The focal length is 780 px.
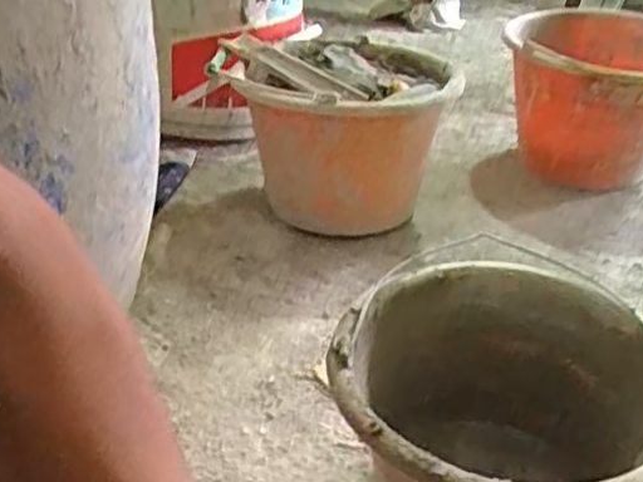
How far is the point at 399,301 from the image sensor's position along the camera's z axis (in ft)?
2.098

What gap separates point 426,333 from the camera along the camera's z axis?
2.148 ft

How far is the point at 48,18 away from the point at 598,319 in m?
0.469

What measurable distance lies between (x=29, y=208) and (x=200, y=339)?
0.515 m

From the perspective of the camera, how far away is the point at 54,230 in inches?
12.01

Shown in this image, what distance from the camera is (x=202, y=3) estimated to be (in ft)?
3.382

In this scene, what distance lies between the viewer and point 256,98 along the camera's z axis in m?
0.861

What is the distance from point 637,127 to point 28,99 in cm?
86.5

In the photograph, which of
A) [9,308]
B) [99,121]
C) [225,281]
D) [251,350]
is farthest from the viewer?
[225,281]

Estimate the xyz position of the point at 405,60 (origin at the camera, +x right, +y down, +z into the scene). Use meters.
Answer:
(0.105, -0.228, 0.985)

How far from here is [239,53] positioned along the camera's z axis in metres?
0.926

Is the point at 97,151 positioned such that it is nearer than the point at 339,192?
Yes

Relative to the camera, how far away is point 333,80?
0.882 meters

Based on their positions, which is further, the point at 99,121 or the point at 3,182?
the point at 99,121

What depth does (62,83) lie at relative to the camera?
1.803 ft

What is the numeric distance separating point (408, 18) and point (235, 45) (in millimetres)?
724

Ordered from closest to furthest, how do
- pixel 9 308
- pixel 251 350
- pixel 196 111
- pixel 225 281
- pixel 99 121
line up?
pixel 9 308 < pixel 99 121 < pixel 251 350 < pixel 225 281 < pixel 196 111

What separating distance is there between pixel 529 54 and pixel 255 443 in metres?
0.624

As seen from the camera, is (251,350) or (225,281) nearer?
(251,350)

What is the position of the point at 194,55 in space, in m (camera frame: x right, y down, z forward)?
(-0.172, -0.249, 1.042)

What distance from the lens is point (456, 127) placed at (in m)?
1.252

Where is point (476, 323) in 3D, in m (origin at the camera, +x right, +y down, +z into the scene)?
(0.130, 0.069, 0.653)

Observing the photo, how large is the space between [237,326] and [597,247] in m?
0.458
